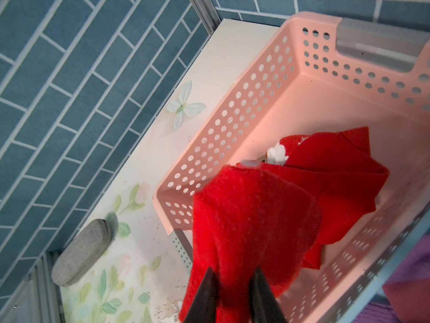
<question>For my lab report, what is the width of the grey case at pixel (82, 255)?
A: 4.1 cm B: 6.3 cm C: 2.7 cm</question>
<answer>B</answer>
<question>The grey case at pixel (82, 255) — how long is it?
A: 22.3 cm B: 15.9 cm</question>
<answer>B</answer>
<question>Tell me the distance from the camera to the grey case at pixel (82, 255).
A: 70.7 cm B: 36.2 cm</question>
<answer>B</answer>
